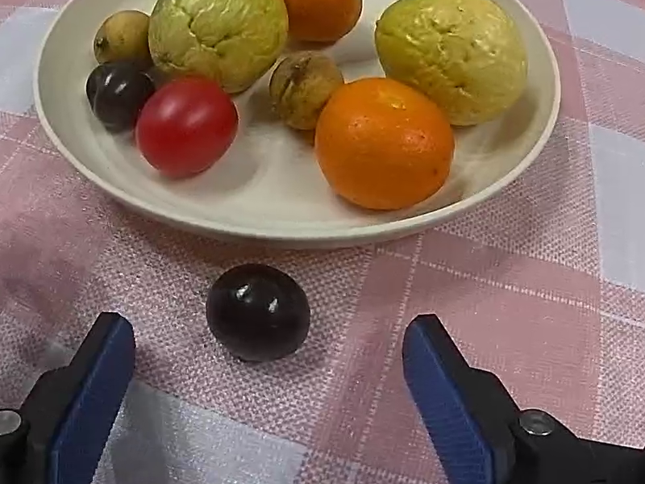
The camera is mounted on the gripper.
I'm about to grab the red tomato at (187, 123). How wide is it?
Approx. 30 millimetres.

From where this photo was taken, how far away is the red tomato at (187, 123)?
Approx. 139 millimetres.

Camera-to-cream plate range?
Approx. 152 millimetres.

